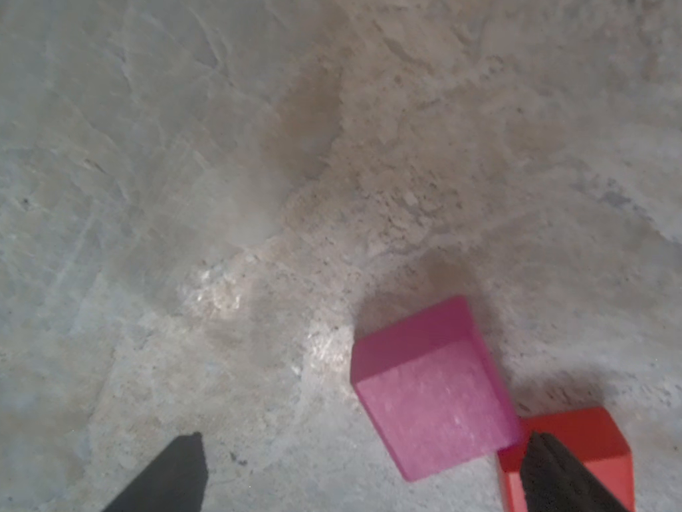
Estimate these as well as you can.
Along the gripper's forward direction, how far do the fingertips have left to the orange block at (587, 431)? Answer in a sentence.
Moving straight along its axis, the tool tip reaches the level of the orange block at (587, 431) after 0.012 m.

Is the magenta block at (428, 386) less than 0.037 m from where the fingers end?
Yes

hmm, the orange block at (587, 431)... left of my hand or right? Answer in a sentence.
Measured against the claw, the orange block at (587, 431) lies right.

